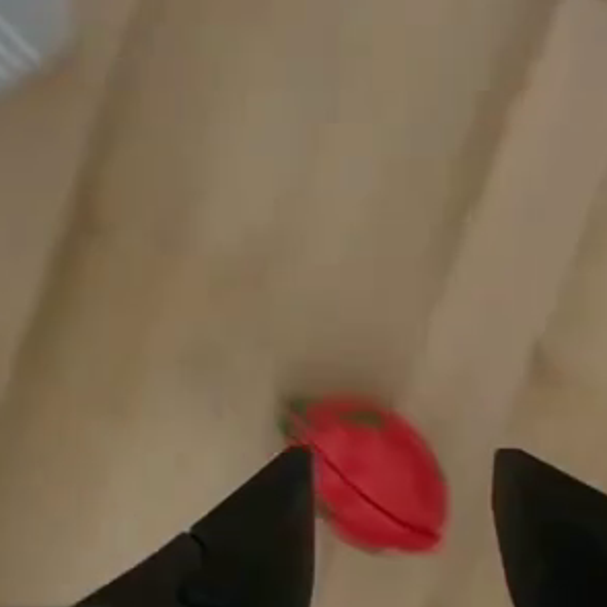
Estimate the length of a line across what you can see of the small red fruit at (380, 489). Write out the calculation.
Actual size ~ 5.9 cm
Endpoints: (340, 396), (407, 551)
Apparent size = sqrt((407 - 340)**2 + (551 - 396)**2) = 169 px
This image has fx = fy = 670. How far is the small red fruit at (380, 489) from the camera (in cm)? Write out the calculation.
Depth = focal length * actual size / apparent size = 670 * 5.9 / 169 = 23.4 cm
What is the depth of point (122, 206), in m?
0.233
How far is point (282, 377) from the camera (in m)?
0.253
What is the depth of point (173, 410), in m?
0.247
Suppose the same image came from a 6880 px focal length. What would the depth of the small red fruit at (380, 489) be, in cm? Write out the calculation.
Depth = focal length * actual size / apparent size = 6880 * 5.9 / 169 = 240.2 cm
